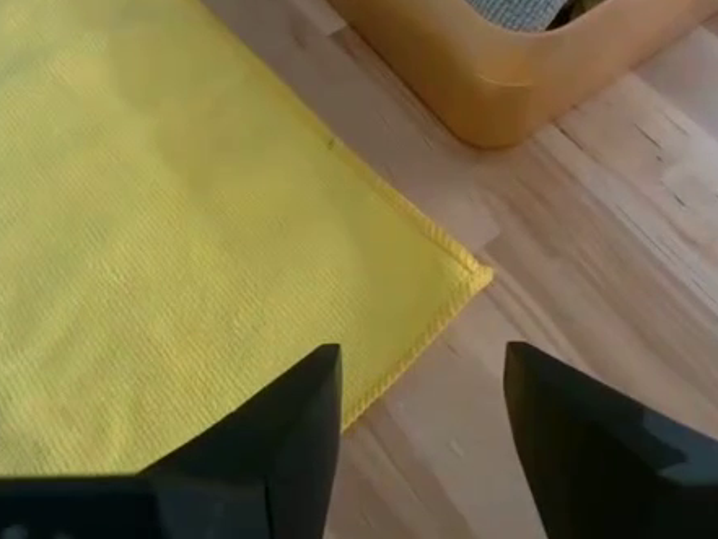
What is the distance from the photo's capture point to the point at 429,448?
16.6 centimetres

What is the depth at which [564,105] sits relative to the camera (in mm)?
201

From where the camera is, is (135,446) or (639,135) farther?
(639,135)

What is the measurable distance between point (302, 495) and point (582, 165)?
0.178 metres

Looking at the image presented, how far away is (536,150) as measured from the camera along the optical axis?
0.208 m

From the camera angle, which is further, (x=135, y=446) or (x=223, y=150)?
(x=223, y=150)

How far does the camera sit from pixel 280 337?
0.182 m

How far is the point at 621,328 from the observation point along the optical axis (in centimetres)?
17.9

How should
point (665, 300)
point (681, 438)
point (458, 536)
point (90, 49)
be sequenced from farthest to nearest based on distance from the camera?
1. point (90, 49)
2. point (665, 300)
3. point (458, 536)
4. point (681, 438)

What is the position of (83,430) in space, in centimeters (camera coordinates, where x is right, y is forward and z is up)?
(-9.0, 17.3, -5.3)

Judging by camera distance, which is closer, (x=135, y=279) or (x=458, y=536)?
(x=458, y=536)

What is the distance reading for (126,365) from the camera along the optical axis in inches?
7.11

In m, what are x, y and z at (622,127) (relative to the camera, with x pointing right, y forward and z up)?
(0.108, 0.211, 0.058)

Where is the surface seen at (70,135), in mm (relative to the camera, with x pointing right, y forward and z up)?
(-118, 218, 54)

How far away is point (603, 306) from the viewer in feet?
0.597

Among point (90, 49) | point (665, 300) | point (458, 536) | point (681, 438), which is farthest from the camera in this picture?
point (90, 49)

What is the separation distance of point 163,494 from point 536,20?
6.50 inches

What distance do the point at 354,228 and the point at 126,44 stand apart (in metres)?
0.138

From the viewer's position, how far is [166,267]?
19.4 centimetres

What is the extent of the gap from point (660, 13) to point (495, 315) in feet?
0.397

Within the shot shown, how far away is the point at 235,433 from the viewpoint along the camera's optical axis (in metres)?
0.067

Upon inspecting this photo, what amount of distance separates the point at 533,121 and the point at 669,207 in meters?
0.062

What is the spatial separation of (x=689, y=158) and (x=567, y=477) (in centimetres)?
17.8
